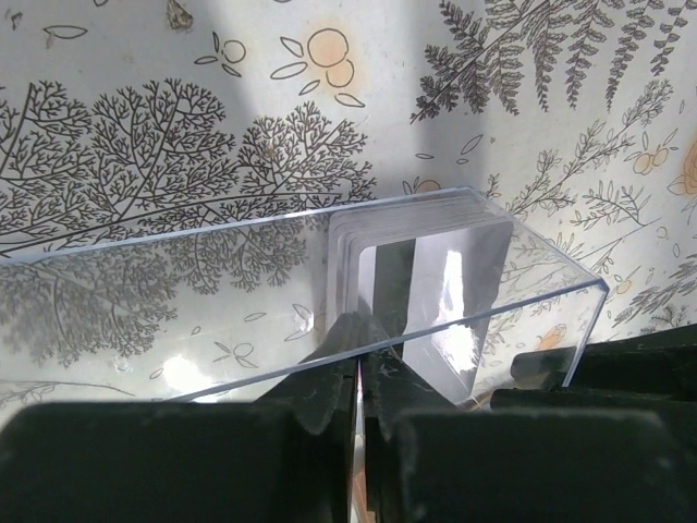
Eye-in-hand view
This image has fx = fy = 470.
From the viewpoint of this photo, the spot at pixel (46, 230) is 12.4 cm away.
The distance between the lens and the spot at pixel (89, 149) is 11.7 cm.
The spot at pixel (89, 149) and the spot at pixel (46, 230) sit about 2.5 cm from each other.
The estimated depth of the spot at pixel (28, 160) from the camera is 11.4 cm.
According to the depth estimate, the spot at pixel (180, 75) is 11.5 cm from the camera.
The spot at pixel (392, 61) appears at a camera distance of 13.2 cm.
